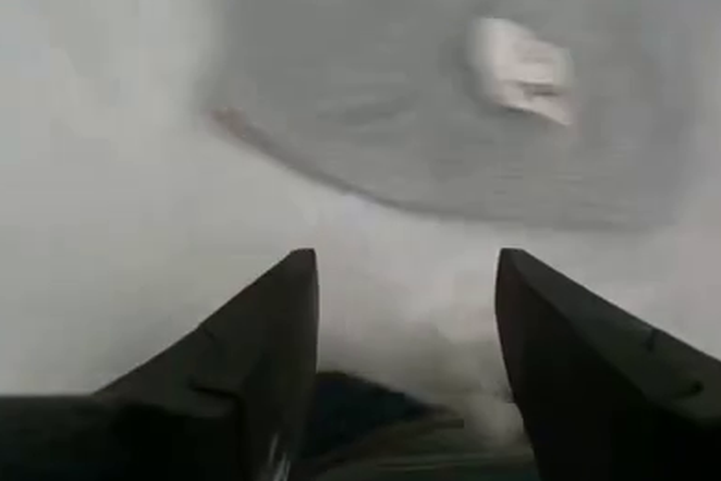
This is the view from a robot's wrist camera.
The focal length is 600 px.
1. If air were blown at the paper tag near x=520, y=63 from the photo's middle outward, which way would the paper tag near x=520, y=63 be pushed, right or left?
right
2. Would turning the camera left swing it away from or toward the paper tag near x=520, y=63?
away from
